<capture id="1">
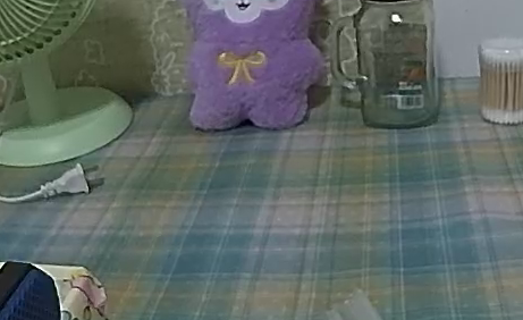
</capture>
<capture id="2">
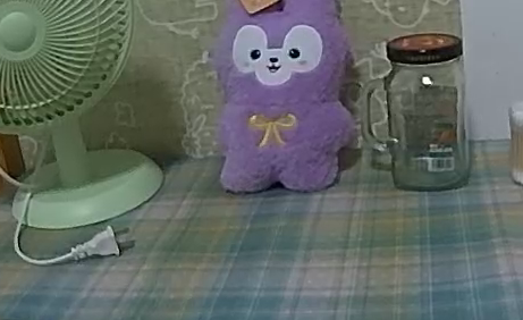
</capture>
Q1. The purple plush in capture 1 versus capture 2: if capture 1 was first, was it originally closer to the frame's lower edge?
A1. no

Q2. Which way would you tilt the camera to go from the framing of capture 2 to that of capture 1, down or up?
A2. down

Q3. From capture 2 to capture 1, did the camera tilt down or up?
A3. down

